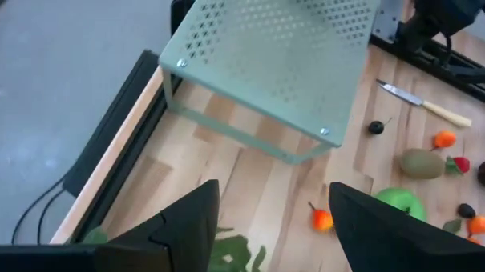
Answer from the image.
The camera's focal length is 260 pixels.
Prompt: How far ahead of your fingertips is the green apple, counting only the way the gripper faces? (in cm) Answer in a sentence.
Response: Moving straight along its axis, the tool tip reaches the level of the green apple after 23 centimetres.

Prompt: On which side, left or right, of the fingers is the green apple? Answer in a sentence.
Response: The lateral correction needed for the green apple is to the right.

